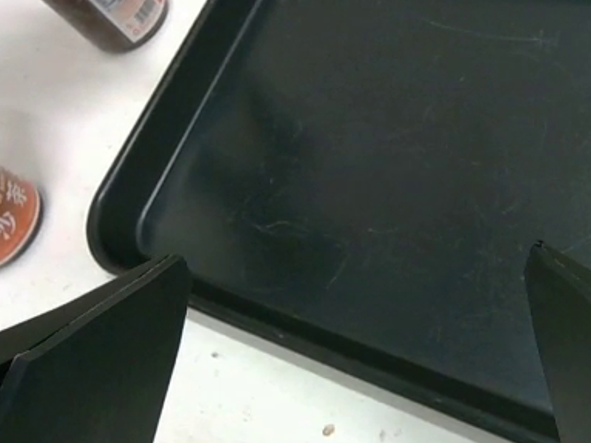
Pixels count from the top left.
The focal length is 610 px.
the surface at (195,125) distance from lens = 37.1 cm.
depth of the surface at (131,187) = 35.6 cm.
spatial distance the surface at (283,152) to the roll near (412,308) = No roll visible.
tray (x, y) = (499,118)
